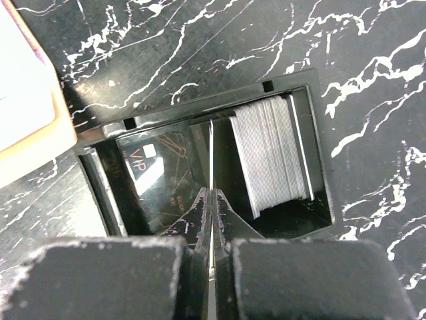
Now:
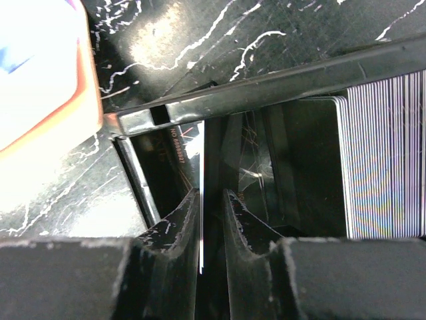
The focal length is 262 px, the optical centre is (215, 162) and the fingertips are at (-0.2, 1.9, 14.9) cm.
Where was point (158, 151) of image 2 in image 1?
[112, 169]
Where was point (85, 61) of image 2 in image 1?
[58, 99]
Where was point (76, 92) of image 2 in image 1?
[53, 119]
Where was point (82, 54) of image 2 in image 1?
[55, 94]
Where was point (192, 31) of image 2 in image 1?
[137, 82]
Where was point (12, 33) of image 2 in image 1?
out of view
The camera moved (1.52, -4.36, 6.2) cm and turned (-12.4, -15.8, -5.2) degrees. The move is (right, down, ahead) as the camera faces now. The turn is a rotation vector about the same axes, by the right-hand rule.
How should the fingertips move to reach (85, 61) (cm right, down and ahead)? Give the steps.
Match in image 1: (58, 99)
Lens distortion: small
With the camera's turn undone = (58, 99) rotated by (12.4, 15.8, 5.2) degrees = (144, 35)
Shift in x = 144 - 85 = 59 px
Pixels from centre = 144 - 215 = -71 px
Depth = (focal length * move right - pixels from centre * move ahead) / shift = (262 * 1.52 - (-71) * 6.2) / 59 = (398.24 - (-440.2)) / 59 = 838.44 / 59 = 14.2 cm
Right of the camera ~ -7.2 cm
Down from the camera ~ -5.6 cm
From the fingertips = (right, down, depth) - fingertips = (-7.2, -5.6, 14.2) - (-0.2, 1.9, 14.9) = (-7.0, -7.5, -0.7) cm
Between the fingers? no
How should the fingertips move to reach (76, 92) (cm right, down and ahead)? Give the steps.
Match in image 1: (53, 119)
Lens distortion: small
With the camera's turn undone = (53, 119) rotated by (12.4, 15.8, 5.2) degrees = (140, 56)
Shift in x = 140 - 76 = 64 px
Pixels from centre = 140 - 215 = -75 px
Depth = (focal length * move right - pixels from centre * move ahead) / shift = (262 * 1.52 - (-75) * 6.2) / 64 = (398.24 - (-465)) / 64 = 863.24 / 64 = 13.5 cm
Right of the camera ~ -7.3 cm
Down from the camera ~ -3.7 cm
From the fingertips = (right, down, depth) - fingertips = (-7.3, -3.7, 13.5) - (-0.2, 1.9, 14.9) = (-7.1, -5.6, -1.4) cm
Between the fingers? no
